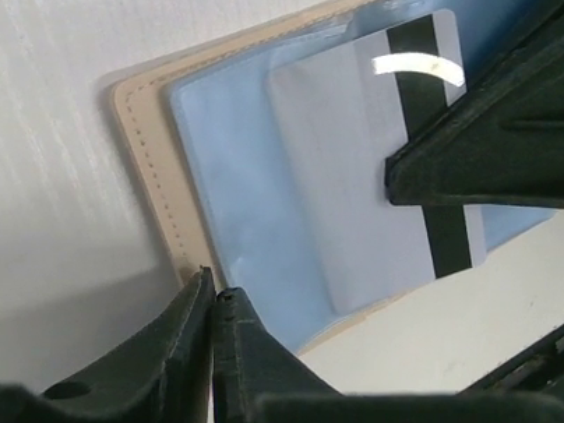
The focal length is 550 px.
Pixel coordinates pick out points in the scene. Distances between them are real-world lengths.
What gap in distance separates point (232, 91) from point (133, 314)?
0.222ft

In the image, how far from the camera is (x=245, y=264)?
160 millimetres

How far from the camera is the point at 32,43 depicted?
12.0 centimetres

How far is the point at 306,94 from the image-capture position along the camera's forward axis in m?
0.15

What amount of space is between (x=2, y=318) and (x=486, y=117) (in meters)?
0.14

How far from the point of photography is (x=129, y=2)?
128mm

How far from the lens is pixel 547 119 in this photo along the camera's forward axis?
15.3cm

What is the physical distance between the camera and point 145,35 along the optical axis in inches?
5.21

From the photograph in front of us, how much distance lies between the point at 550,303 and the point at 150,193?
0.647 feet

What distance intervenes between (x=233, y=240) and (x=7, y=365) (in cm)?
6.9

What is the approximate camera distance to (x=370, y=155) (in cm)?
16.7

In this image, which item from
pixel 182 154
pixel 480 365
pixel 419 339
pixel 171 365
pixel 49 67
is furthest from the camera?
pixel 480 365

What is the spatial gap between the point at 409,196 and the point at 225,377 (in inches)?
3.94

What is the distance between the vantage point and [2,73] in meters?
0.12

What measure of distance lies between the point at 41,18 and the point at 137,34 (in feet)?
0.07

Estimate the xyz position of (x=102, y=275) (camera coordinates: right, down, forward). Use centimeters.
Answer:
(-4.8, 1.7, 14.3)

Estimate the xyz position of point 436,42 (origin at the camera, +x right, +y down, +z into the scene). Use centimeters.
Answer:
(4.4, -4.8, 16.2)

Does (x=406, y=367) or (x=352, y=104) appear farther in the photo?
(x=406, y=367)

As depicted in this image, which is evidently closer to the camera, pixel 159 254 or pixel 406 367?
pixel 159 254

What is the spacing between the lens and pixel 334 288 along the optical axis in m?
0.18

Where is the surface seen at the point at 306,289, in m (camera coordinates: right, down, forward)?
(0.007, 0.025, 0.174)

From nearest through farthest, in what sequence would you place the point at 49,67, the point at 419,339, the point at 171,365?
the point at 171,365 < the point at 49,67 < the point at 419,339
